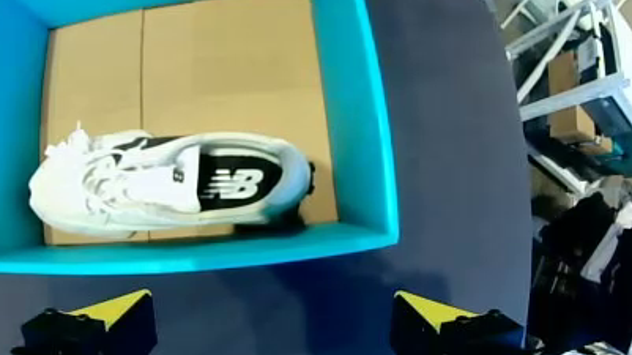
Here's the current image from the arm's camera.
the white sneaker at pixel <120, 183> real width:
73 mm
